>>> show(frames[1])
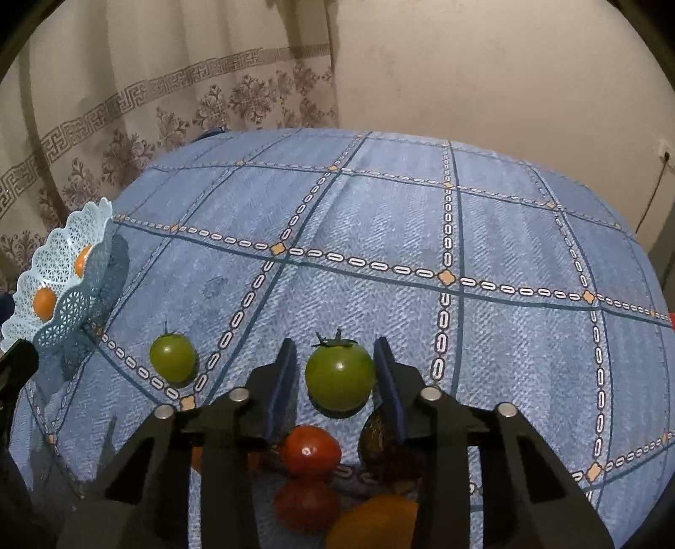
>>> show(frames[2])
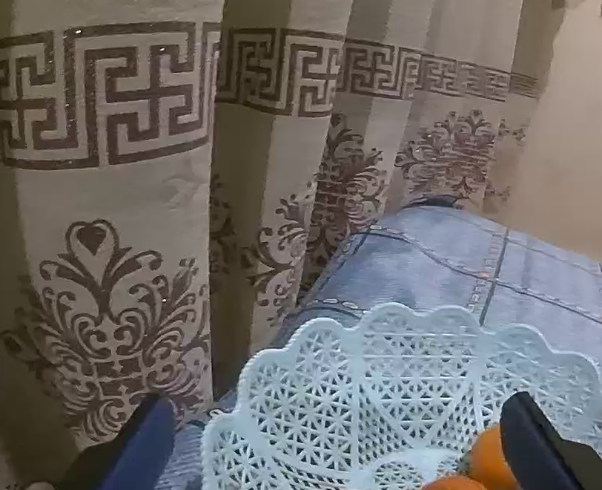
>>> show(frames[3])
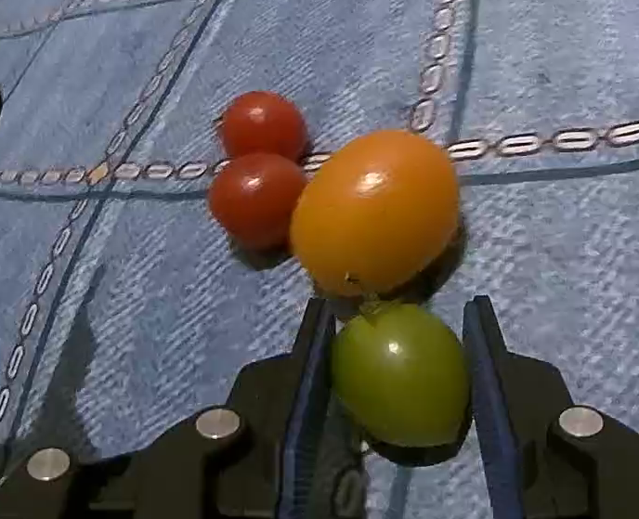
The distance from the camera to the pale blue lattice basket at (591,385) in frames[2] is 202 mm.
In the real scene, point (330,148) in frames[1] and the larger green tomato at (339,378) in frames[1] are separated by 306 mm, point to point.
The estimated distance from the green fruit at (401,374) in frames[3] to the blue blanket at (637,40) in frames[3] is 131 mm.
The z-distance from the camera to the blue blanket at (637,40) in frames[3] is 151 mm.
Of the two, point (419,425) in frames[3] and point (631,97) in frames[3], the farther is point (631,97) in frames[3].
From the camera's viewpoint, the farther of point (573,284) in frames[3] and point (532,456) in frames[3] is point (573,284) in frames[3].
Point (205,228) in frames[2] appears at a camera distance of 205 mm.
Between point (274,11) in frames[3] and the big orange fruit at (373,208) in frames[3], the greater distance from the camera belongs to point (274,11) in frames[3].
